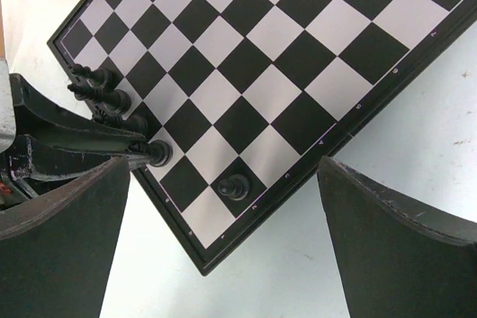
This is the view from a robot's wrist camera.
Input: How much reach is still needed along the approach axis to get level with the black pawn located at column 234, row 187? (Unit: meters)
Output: 0.048 m
